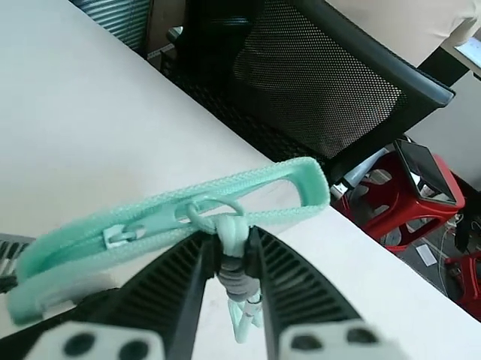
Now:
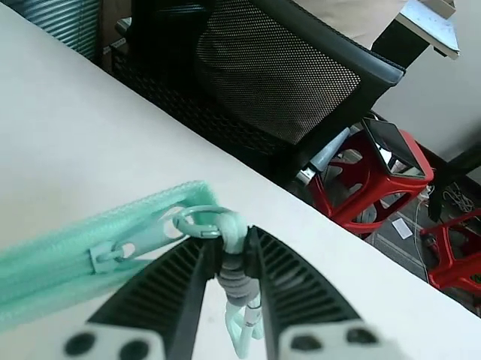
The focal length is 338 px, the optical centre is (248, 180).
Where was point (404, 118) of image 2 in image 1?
[436, 142]
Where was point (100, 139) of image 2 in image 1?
[152, 134]
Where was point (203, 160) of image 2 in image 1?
[244, 163]
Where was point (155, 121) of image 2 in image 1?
[202, 122]
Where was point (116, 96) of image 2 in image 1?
[168, 96]
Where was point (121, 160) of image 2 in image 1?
[169, 156]
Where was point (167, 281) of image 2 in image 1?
on the gripper
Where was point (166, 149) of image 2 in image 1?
[211, 149]
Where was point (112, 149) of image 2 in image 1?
[162, 145]
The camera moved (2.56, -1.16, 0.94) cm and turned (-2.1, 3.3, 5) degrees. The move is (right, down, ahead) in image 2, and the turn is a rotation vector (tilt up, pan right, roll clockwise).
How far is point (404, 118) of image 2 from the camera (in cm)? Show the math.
In image 1: (436, 142)
Lens distortion: small
Without the rotation = (436, 142) rotated by (2.1, -3.3, -5) degrees = (408, 116)
Shift in x = 408 − 404 = 4 px, too small to triangulate
Depth by eye ≈ 214.1 cm
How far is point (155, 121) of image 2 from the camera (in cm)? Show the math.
In image 1: (202, 122)
Lens distortion: small
Without the rotation = (202, 122) rotated by (2.1, -3.3, -5) degrees = (176, 114)
Shift in x = 176 − 155 = 21 px
Pixels from centre = 176 − 248 = -72 px
Depth = (focal length × move right − pixels from centre × move ahead) / shift = (338 × 2.56 − (-72) × 0.94) / 21 = (865.28 − (-67.68)) / 21 = 932.96 / 21 = 44.4 cm
